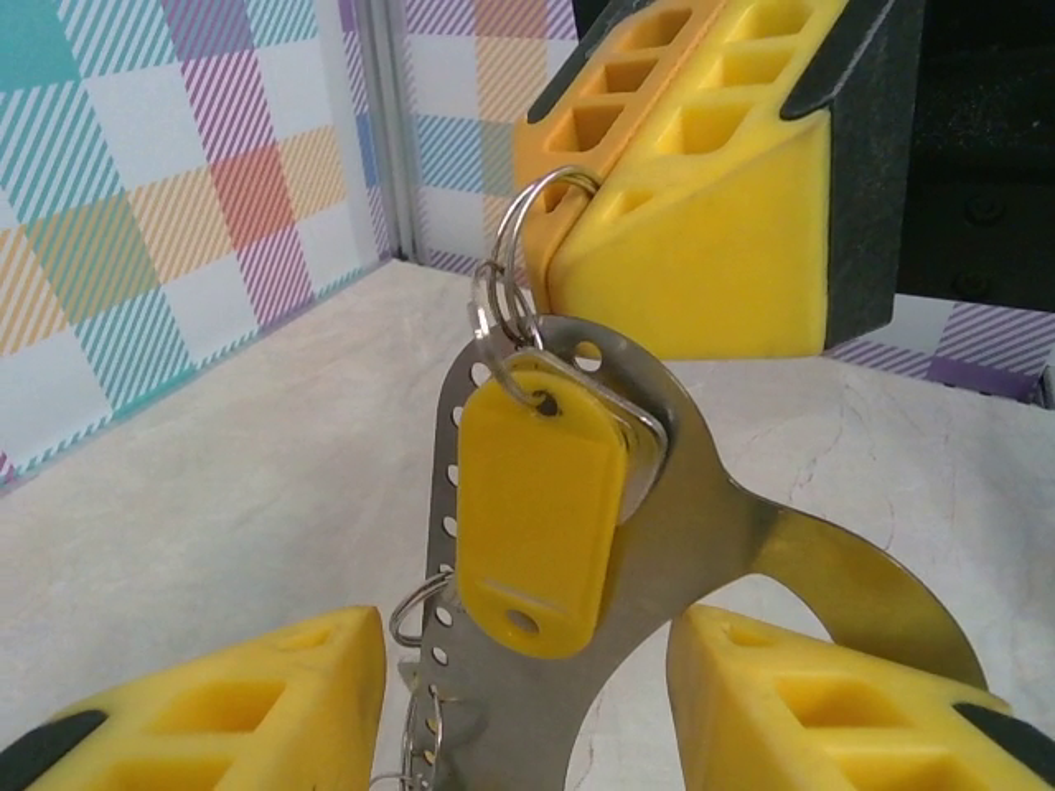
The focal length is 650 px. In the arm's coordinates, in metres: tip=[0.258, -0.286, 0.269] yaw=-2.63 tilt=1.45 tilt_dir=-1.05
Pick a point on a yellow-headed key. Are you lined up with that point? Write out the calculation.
Yellow-headed key: pixel (534, 505)
Going straight down, the gripper lands at: (523, 642)
Gap right in the picture ~ 0.002 m
Gap up in the picture ~ 0.006 m
Picture right, in the arm's axes = (cos(yaw), sin(yaw)) = (cos(-2.63), sin(-2.63)) = (-0.872, -0.490)
Picture up, in the arm's axes = (-sin(yaw), cos(yaw)) = (0.490, -0.872)
Move = gap right * picture right + gap up * picture up = 0.002 * (-0.872, -0.490) + 0.006 * (0.490, -0.872) = (0.001, -0.006) m
New position = tip + move = (0.258, -0.286) + (0.001, -0.006) = (0.259, -0.292) m
Distance to move = sqrt(0.001**2 + (-0.006)**2) = 0.006 m
Lined up (within 0.02 m)? 0.006 < 0.02, so yes
